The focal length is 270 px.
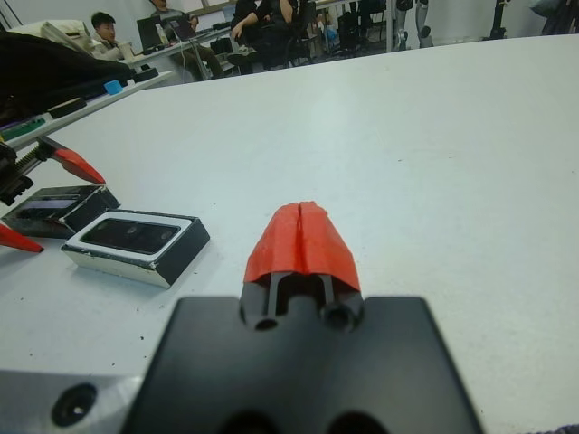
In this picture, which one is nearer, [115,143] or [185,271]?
[185,271]

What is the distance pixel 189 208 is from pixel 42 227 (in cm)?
14.1

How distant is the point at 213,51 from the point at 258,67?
0.86 m

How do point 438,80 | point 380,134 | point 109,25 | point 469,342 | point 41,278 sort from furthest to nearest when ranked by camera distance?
1. point 109,25
2. point 438,80
3. point 380,134
4. point 41,278
5. point 469,342

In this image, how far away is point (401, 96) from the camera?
1.139ft

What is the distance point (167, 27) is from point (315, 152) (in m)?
3.00

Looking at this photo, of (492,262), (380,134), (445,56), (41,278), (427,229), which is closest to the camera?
(492,262)

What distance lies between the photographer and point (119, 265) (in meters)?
0.18

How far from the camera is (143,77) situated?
3.420ft

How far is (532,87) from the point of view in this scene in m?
0.29

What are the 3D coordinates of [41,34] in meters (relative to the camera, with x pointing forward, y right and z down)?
(0.931, -0.937, -0.726)

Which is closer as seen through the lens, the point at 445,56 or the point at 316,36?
the point at 445,56

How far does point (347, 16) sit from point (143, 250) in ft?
11.62

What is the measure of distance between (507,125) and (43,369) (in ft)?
1.25

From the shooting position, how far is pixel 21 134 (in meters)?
0.76

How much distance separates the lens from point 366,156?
0.814ft

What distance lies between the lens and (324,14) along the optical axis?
9.254 ft

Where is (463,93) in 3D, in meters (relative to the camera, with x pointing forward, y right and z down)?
(0.311, 0.191, -0.163)

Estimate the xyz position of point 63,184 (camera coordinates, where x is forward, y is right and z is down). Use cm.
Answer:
(37.5, -33.0, -6.9)

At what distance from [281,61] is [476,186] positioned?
2512 millimetres

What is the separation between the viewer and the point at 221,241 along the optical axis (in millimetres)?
199

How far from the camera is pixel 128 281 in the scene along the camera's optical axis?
188 millimetres

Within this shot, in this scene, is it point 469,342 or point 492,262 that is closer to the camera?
point 469,342
